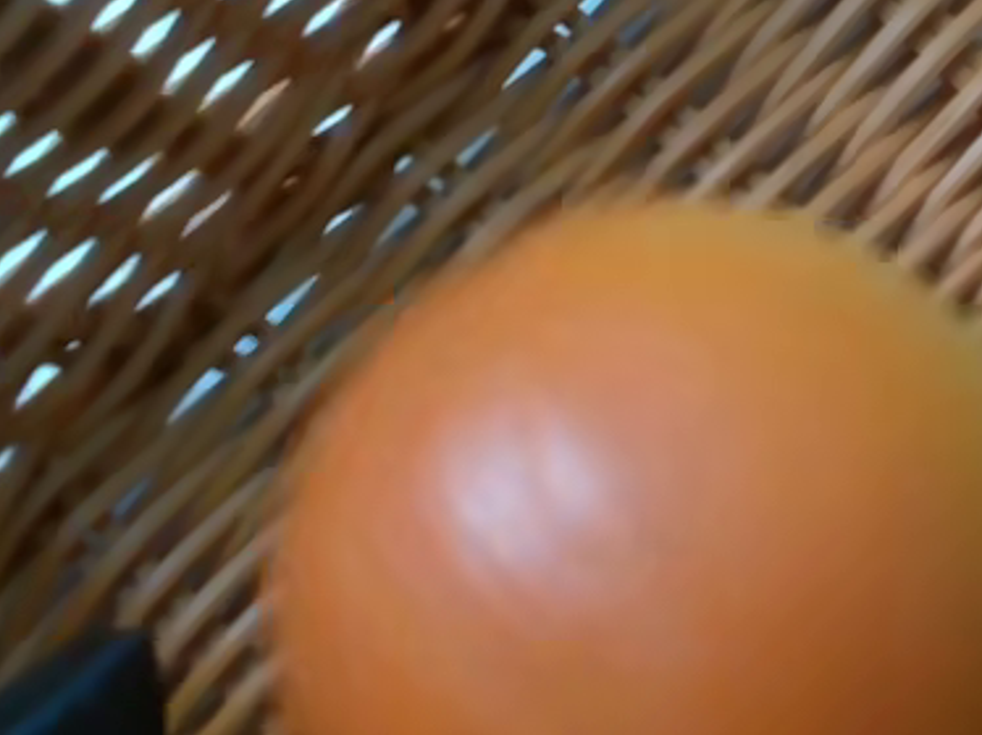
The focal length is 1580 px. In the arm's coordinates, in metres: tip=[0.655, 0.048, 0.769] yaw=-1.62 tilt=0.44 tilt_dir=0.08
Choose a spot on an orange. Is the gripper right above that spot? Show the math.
Orange: at (676, 552)
Spot straight below the gripper: (786, 679)
Error right in the image ≈ -0.007 m
Error up in the image ≈ 0.010 m
Image right, in the arm's axes = (cos(yaw), sin(yaw)) = (cos(-1.62), sin(-1.62)) = (-0.049, -0.999)
Image up, in the arm's axes = (-sin(yaw), cos(yaw)) = (0.999, -0.049)
Move = error right * image right + error up * image up = -0.007 * (-0.049, -0.999) + 0.010 * (0.999, -0.049) = (0.010, 0.007) m
New position = tip + move = (0.655, 0.048) + (0.010, 0.007) = (0.665, 0.055) m
Distance to move = sqrt(0.010^2 + 0.007^2) = 0.012 m
Lined up (within 0.02 m)? 0.012 < 0.02, so yes
